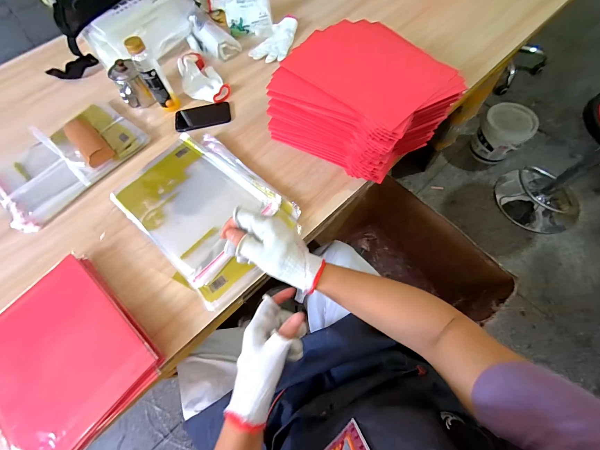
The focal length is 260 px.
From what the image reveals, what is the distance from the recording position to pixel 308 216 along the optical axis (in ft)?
1.865

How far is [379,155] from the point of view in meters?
0.516

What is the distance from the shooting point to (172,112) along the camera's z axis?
720 mm

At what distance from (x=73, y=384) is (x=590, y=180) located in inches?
85.38

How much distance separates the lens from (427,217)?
0.976 metres

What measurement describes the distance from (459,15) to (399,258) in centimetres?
94.2

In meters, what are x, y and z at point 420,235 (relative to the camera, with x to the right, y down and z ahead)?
(0.497, 0.043, 1.081)

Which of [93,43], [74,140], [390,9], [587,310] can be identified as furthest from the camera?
[587,310]

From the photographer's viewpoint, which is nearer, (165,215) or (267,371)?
(267,371)

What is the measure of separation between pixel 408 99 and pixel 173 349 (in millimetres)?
641

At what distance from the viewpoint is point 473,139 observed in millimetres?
1463

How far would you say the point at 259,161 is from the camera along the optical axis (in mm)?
637

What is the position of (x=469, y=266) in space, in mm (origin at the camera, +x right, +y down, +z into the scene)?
(597, 144, 925)

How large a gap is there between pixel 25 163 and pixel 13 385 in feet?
1.744

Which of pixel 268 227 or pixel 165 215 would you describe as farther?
pixel 165 215

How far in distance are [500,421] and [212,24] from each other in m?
1.064

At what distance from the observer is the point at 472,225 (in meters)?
1.394

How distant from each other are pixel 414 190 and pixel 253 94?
1.234 meters

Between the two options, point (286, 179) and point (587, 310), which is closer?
point (286, 179)

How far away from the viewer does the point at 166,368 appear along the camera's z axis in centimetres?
47.6

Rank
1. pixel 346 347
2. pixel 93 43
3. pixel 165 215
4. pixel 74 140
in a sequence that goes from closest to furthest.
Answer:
pixel 346 347
pixel 165 215
pixel 74 140
pixel 93 43

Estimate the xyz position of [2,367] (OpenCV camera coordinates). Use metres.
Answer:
(-0.503, 0.241, 0.445)

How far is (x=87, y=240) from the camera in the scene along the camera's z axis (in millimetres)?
571
